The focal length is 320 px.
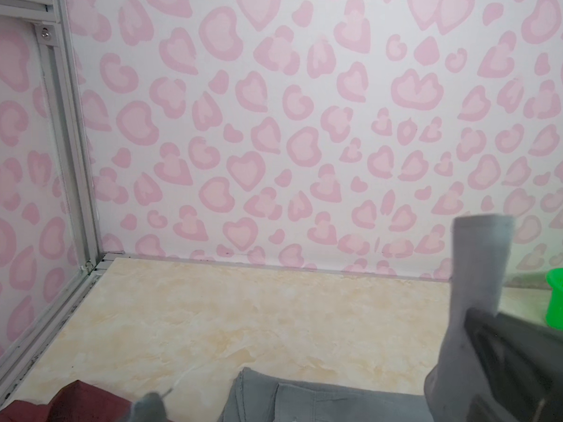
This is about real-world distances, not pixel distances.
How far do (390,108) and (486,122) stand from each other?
20.1 centimetres

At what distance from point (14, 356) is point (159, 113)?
413 millimetres

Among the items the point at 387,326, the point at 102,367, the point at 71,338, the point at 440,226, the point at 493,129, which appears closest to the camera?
the point at 102,367

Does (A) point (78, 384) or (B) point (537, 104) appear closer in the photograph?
(A) point (78, 384)

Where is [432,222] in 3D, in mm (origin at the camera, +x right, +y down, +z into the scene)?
(343, 26, 681)

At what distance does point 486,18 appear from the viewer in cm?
53.8

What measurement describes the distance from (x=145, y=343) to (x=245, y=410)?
0.623ft

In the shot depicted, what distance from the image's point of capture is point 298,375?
17.79 inches

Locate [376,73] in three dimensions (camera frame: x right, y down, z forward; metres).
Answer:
(0.175, -0.232, 0.571)

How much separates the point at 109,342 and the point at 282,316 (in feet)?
0.86

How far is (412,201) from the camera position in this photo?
0.66 m

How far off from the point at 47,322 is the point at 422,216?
723 mm

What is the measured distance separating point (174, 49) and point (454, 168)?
56.8cm

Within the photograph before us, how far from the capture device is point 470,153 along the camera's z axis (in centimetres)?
62.3

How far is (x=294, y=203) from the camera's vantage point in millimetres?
663

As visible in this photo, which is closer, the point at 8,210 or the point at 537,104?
the point at 8,210

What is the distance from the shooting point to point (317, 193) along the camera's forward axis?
2.145 feet

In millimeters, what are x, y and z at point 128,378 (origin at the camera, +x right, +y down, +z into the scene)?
(-199, 209, 430)

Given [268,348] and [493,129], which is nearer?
[268,348]

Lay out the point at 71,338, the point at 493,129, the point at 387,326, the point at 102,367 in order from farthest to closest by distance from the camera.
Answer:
the point at 493,129 > the point at 387,326 > the point at 71,338 > the point at 102,367

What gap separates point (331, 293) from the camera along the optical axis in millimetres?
622

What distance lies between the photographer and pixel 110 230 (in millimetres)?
682

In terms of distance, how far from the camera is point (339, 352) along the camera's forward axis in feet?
1.62
